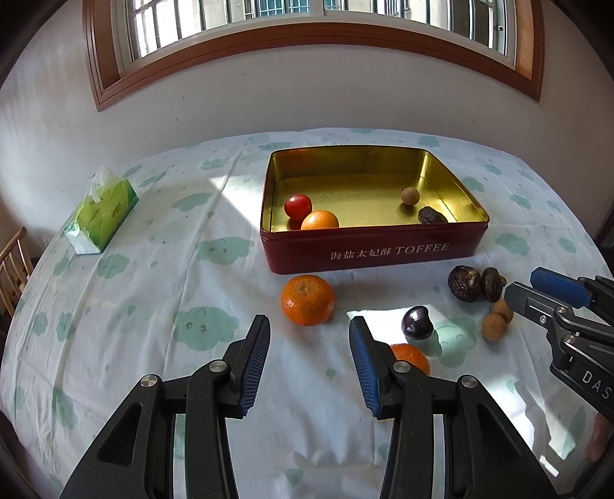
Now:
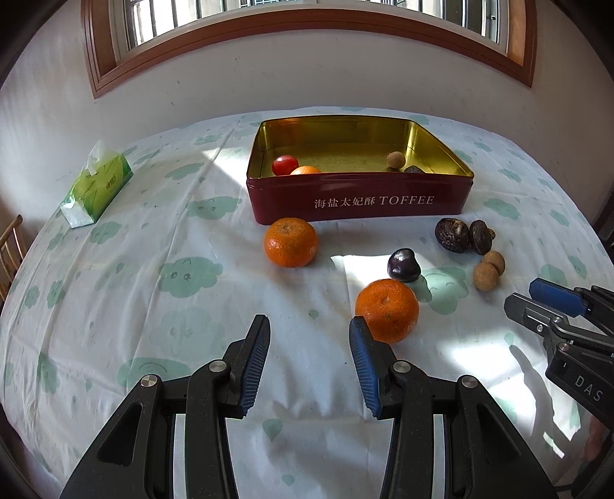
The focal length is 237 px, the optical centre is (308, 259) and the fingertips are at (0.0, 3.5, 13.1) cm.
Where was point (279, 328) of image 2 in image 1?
[298, 386]
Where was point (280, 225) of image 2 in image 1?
[298, 286]
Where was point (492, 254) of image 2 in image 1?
[501, 303]
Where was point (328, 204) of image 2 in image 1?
[344, 255]
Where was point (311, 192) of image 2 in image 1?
[327, 245]
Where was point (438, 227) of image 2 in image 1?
[451, 277]
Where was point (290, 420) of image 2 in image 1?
[310, 468]
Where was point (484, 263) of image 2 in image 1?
[493, 314]
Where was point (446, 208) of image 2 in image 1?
[459, 251]
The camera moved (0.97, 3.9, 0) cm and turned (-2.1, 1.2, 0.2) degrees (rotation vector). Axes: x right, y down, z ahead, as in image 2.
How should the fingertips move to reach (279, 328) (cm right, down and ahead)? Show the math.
In image 1: (298, 386)
Lens distortion: too large to triangulate
Depth ≈ 15.7 cm
Right of the camera ≈ -2.0 cm
Down from the camera ≈ 4.7 cm
Offset = (right, down, depth) - fingertips = (-2.0, 4.7, 15.7) - (0.0, 3.5, 13.1) = (-2.0, 1.2, 2.6) cm
Between the fingers? no
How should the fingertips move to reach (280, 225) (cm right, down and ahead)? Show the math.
In image 1: (298, 286)
Lens distortion: small
Without the rotation = (298, 286) rotated by (2.1, -1.2, -0.2) degrees = (293, 277)
Parallax in y = 277 - 225 = 52 px
Pixels from centre = 277 - 259 = 18 px
Depth = (focal length * move down - pixels from centre * move ahead) / parallax = (237 * 3.9 - 18 * 0) / 52 = (924.3 - 0) / 52 = 924.3 / 52 = 17.8 cm
Right of the camera = (x - centre x) * depth / focal length = (280 - 308) * 17.8 / 237 = -2.1 cm
Down from the camera = (y - centre y) * depth / focal length = (225 - 259) * 17.8 / 237 = -2.6 cm
Offset = (right, down, depth) - fingertips = (-2.1, -2.6, 17.8) - (0.0, 3.5, 13.1) = (-2.1, -6.1, 4.7) cm
Between the fingers? no
